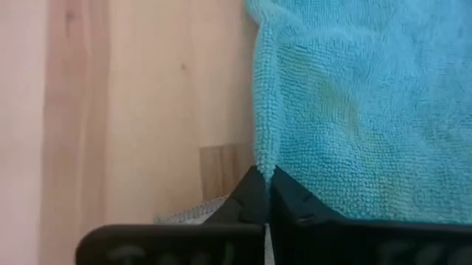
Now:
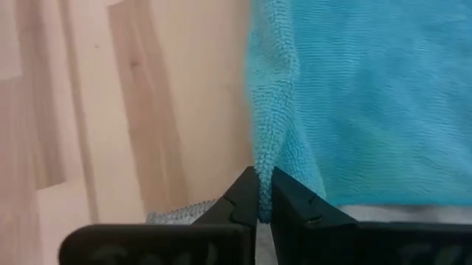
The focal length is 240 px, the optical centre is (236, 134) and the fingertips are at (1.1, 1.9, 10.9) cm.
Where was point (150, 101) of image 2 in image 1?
[82, 65]
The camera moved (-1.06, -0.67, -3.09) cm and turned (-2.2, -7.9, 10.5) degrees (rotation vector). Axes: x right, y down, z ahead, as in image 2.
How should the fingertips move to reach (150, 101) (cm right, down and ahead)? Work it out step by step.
In image 1: (82, 65)
Lens distortion: small
With the camera's turn undone = (82, 65) rotated by (2.2, 7.9, -10.5) degrees = (114, 85)
Disparity in x = 114 − 150 = -36 px
Pixels from centre = 114 − 236 = -122 px
Depth = (focal length × move right − pixels from centre × move ahead) ÷ disparity = (240 × (-1.06) − (-122) × (-3.09)) ÷ (-36) = (-254.4 − 376.98) ÷ (-36) = -631.38 ÷ (-36) = 17.5 cm
Right of the camera = (x − centre x) × depth ÷ focal length = (150 − 236) × 17.5 ÷ 240 = -6.3 cm
Down from the camera = (y − centre y) × depth ÷ focal length = (101 − 134) × 17.5 ÷ 240 = -2.4 cm
From the fingertips = (right, down, depth) − fingertips = (-6.3, -2.4, 17.5) − (1.1, 1.9, 10.9) = (-7.4, -4.3, 6.6) cm
Between the fingers? no
